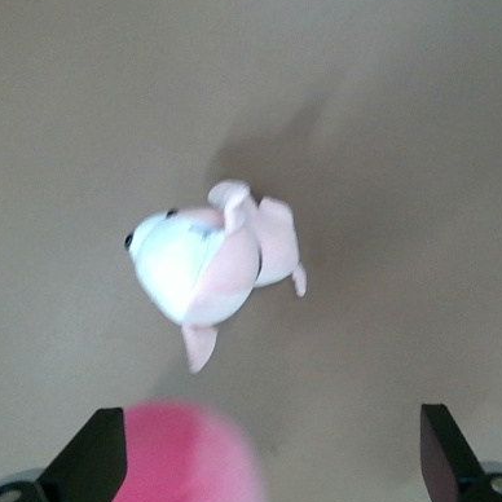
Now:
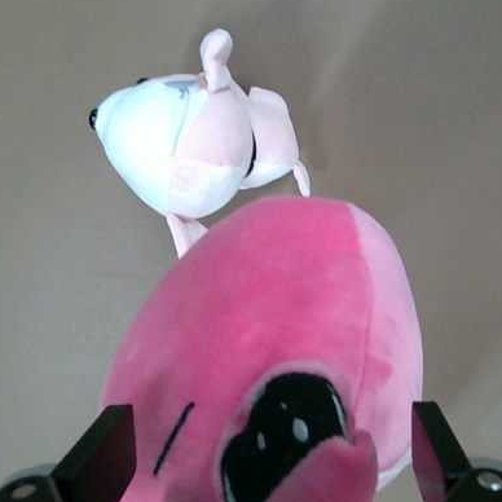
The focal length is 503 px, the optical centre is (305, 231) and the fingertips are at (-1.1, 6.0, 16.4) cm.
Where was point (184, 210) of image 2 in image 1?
[197, 323]
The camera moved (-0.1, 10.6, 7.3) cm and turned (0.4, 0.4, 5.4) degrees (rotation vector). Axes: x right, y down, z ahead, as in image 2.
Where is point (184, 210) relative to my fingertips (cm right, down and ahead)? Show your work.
In image 1: (197, 323)
Lens distortion: small
Without the rotation = (197, 323) rotated by (-0.4, -0.4, -5.4) degrees = (203, 337)
Shift in y = 337 - 210 = 127 px
Pixels from centre = 337 - 231 = 106 px
Depth = (focal length · move down - pixels from centre · move ahead) / shift = (503 · 10.6 - 106 · 7.3) / 127 = (5331.8 - 773.8) / 127 = 4558 / 127 = 35.9 cm
Right of the camera = (x - centre x) · depth / focal length = (184 - 305) · 35.9 / 503 = -8.6 cm
Down from the camera = (y - centre y) · depth / focal length = (210 - 231) · 35.9 / 503 = -1.5 cm
Offset = (right, down, depth) - fingertips = (-8.6, -1.5, 35.9) - (-1.1, 6.0, 16.4) = (-7.5, -7.5, 19.5) cm
Between the fingers? no
